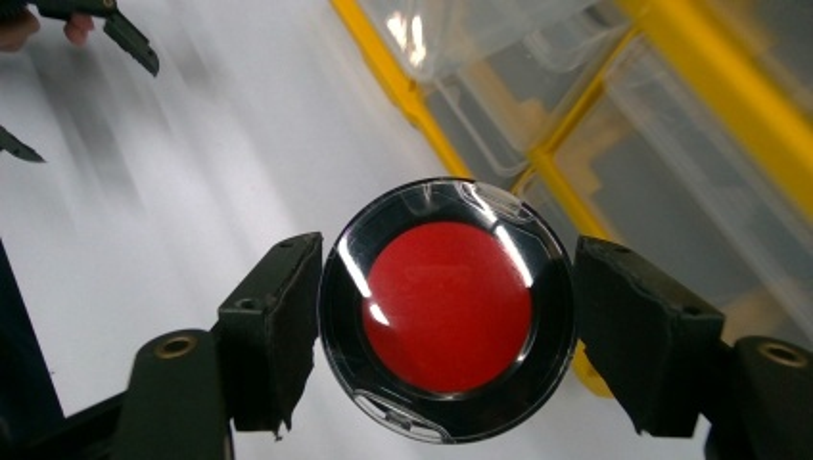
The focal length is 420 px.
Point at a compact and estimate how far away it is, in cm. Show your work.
Location: (447, 328)
Endpoints: (319, 310), (572, 310)
Apparent span = 572 - 319 = 253 px
Actual span ≈ 5.1 cm
Distance = focal length · actual span / apparent span = 420 · 5.1 / 253 = 8.5 cm
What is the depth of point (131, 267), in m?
0.30
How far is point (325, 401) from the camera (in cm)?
28.1
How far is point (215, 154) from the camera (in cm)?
33.4
